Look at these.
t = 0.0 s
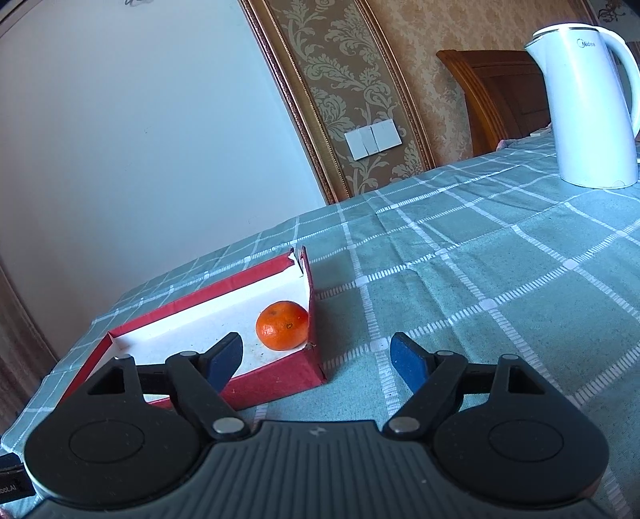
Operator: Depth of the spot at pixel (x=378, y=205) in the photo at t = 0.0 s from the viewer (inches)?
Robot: 20.4 inches
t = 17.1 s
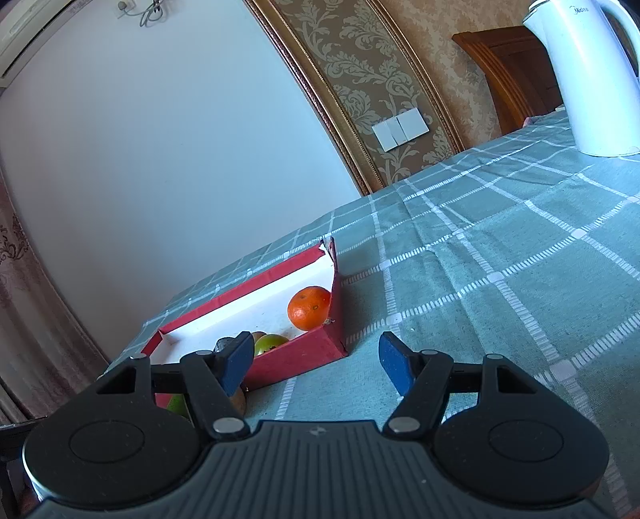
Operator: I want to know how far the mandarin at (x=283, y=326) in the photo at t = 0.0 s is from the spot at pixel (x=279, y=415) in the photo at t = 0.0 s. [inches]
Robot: 2.8 inches
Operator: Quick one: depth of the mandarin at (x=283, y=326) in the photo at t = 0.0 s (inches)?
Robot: 9.1 inches
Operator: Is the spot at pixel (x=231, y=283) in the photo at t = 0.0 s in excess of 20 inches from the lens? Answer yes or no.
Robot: No
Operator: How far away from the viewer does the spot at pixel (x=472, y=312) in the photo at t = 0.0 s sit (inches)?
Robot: 7.7 inches
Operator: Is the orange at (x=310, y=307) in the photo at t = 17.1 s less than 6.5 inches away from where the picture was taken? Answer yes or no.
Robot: No
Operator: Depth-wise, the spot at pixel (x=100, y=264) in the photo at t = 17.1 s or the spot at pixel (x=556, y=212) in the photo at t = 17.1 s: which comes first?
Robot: The spot at pixel (x=556, y=212) in the photo at t = 17.1 s
